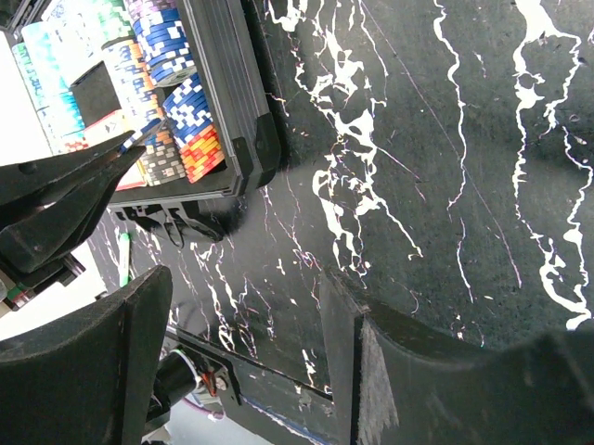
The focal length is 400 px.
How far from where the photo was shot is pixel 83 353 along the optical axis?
0.074 metres

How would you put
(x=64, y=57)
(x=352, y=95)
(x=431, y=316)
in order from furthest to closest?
1. (x=64, y=57)
2. (x=431, y=316)
3. (x=352, y=95)

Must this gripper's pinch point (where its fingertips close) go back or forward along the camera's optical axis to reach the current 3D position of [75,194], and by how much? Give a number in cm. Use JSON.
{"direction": "forward", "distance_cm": 6.5}

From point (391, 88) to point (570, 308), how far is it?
5.80 inches

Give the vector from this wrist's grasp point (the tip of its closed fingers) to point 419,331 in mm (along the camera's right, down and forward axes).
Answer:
(46, 4, -62)

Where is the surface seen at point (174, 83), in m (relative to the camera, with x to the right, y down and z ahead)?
(-0.081, -0.092, 0.262)

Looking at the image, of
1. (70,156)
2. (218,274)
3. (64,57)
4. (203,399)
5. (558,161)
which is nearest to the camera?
(558,161)

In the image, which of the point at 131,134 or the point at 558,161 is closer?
the point at 558,161

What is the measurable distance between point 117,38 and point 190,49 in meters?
0.069

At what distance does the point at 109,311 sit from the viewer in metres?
0.093

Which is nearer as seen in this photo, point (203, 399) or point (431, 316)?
point (431, 316)

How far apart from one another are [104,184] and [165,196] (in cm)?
10.4

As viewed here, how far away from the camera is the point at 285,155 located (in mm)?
301

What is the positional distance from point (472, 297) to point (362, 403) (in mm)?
184

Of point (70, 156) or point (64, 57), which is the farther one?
point (64, 57)

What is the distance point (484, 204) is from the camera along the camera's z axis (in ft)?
0.725

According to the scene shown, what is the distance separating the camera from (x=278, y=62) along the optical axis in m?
0.273

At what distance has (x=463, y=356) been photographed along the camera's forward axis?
0.065 meters

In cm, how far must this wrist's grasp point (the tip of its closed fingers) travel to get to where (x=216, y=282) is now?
30.4

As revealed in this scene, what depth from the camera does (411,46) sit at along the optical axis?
0.704 ft

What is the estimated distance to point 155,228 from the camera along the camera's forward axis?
1.445 feet

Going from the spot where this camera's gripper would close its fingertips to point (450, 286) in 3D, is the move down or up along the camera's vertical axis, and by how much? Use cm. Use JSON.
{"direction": "down", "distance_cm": 2.0}

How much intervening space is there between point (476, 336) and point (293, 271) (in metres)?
0.148

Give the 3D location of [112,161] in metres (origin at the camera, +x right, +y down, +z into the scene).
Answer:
(-0.114, -0.038, 0.241)

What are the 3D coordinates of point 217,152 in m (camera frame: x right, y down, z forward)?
(-0.054, -0.047, 0.267)

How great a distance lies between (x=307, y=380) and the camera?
394 millimetres

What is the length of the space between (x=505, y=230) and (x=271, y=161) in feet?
0.486
